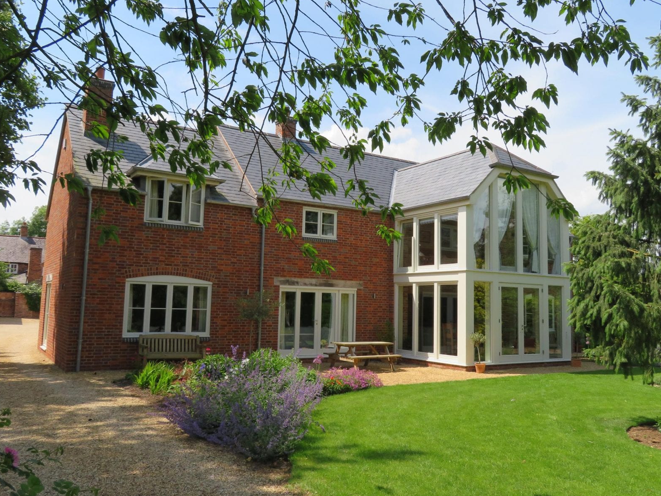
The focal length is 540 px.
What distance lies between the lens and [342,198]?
64.0ft

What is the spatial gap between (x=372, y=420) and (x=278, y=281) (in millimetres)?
8697

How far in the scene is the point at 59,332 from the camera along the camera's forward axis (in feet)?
51.4

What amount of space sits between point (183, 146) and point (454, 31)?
12.3 metres

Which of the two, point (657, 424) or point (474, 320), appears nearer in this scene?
point (657, 424)

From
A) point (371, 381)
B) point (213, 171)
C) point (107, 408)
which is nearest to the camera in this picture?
point (213, 171)

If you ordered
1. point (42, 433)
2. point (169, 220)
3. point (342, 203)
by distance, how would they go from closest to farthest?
1. point (42, 433)
2. point (169, 220)
3. point (342, 203)

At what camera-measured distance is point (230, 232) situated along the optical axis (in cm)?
1661

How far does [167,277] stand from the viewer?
15.5 meters

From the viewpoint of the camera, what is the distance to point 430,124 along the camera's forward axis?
18.4 ft

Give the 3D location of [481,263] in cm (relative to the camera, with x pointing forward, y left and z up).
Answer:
(1684, -476, -49)

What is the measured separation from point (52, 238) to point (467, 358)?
1486cm

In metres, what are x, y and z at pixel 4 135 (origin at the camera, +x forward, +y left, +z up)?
(5.84, 3.50, 1.21)

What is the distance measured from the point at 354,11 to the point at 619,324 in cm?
619

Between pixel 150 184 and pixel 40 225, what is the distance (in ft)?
199

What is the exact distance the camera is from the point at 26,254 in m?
52.5

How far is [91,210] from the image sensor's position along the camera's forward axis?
14288mm

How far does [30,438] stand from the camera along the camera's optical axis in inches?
306

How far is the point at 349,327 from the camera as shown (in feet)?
60.8

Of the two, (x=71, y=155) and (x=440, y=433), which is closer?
(x=440, y=433)

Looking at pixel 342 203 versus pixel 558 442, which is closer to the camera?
pixel 558 442

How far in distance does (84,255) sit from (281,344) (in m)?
6.47

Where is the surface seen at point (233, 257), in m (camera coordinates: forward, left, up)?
(16.64, 2.97, -0.28)
